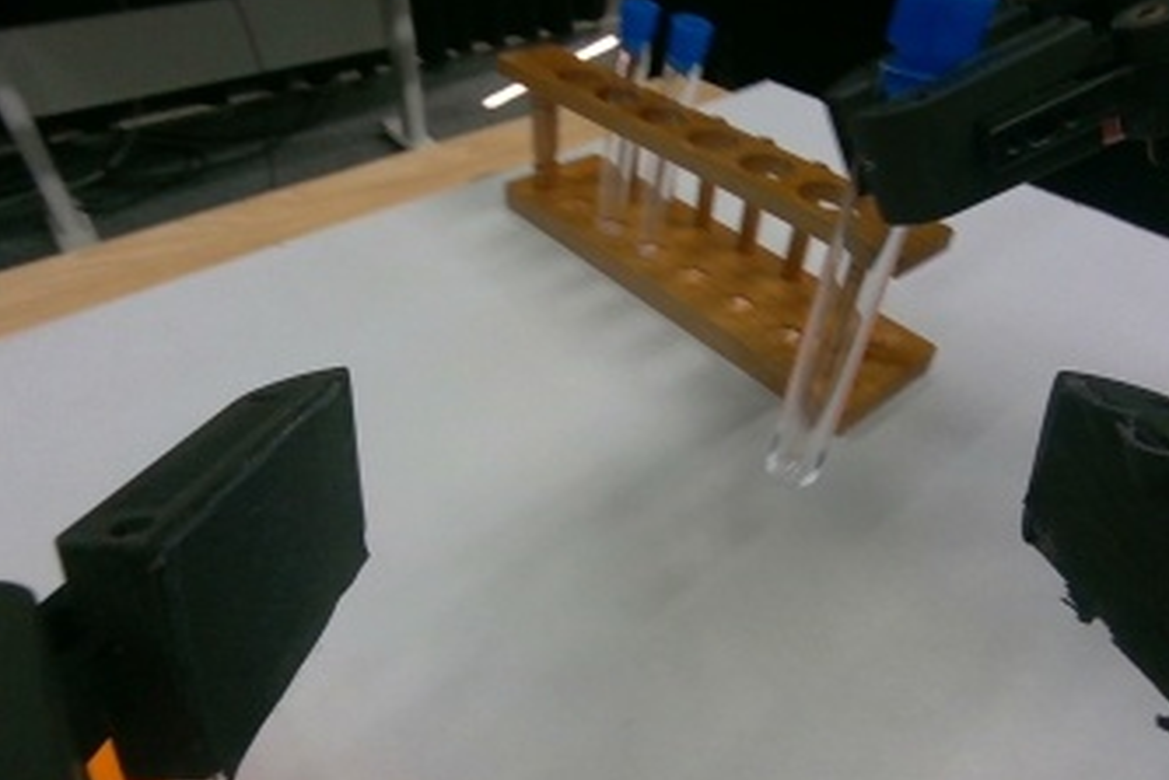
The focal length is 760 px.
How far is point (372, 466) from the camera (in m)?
0.291
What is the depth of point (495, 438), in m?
0.304
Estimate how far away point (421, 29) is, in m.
2.220
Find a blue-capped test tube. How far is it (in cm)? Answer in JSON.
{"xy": [946, 12], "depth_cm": 13.6}
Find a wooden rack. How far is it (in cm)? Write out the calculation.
Location: (733, 288)
Endpoints: (617, 279), (694, 114)
Size in the image = √((694 − 617)² + (279 − 114)²) = 182 px
Actual size ≈ 8.9 cm
Distance = focal length × actual size / size in the image = 760 × 8.9 / 182 = 37.2 cm
